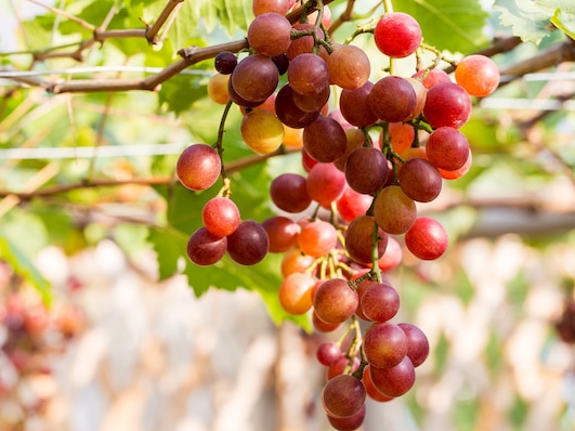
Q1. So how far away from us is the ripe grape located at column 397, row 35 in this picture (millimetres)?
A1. About 457mm

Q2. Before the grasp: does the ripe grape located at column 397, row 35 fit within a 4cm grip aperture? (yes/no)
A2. Yes

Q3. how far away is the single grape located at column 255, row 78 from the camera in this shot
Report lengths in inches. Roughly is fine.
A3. About 17in

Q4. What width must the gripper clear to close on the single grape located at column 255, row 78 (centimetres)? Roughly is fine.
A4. About 2cm

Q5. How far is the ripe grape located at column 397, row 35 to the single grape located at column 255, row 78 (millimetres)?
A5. About 64mm

